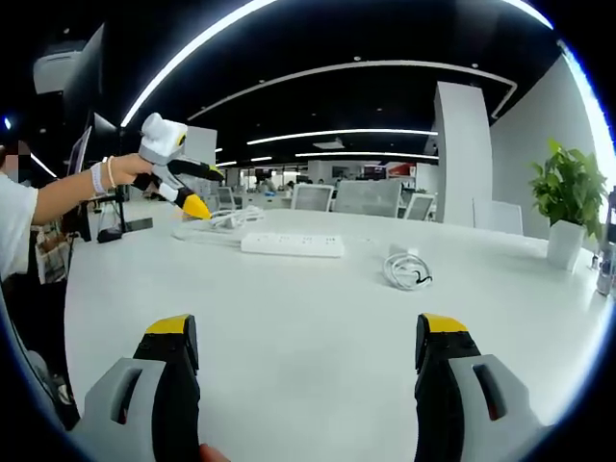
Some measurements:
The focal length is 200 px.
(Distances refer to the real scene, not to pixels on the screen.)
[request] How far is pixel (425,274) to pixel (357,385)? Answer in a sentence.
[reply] I get 235 millimetres.
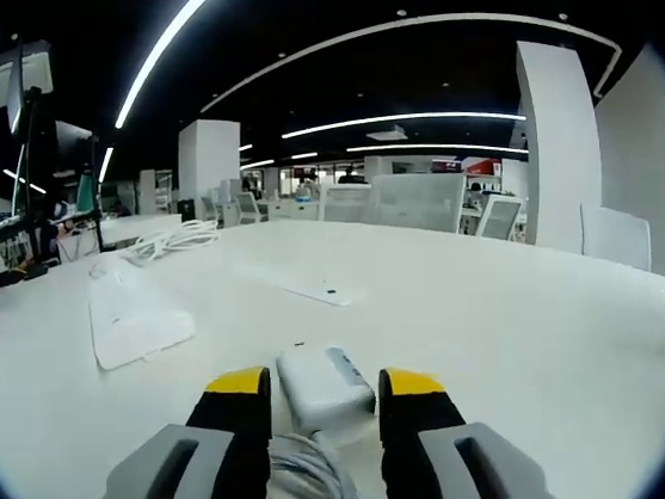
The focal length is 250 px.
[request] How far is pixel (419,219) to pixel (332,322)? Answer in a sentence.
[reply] I get 796 millimetres.
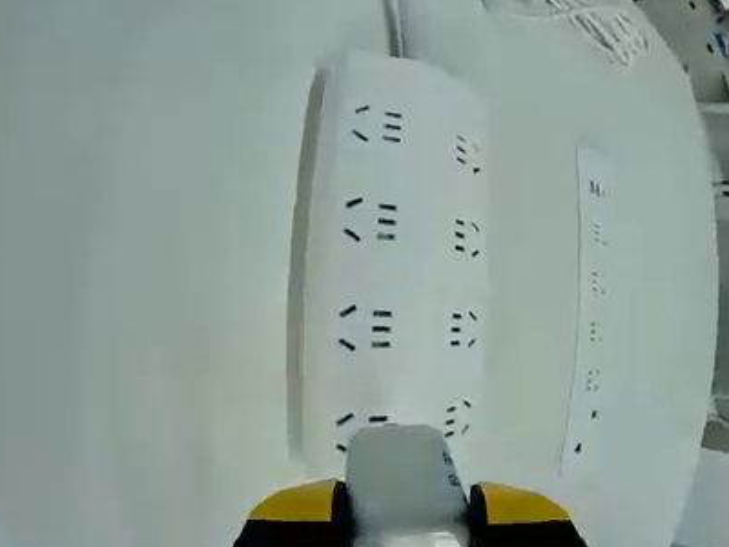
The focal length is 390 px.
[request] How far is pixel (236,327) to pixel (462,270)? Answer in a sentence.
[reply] I get 108 millimetres.
